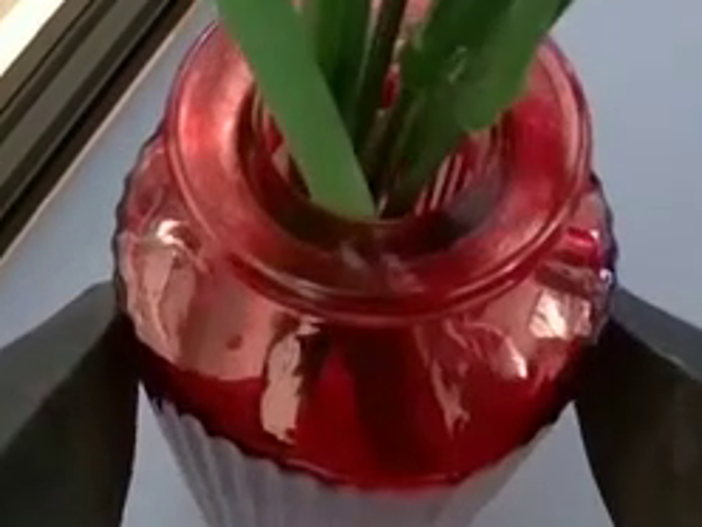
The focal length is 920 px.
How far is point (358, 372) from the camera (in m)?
0.08
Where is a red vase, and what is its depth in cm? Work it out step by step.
Location: (360, 347)
Edges: (129, 313), (592, 340)
Size in pixels = sqrt((592 - 129)^2 + (340 - 313)^2) = 464 px
Actual size ≈ 4.5 cm
Depth = focal length * actual size / size in pixels = 920 * 4.5 / 464 = 8.9 cm
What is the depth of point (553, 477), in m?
0.19
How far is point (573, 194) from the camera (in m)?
0.08
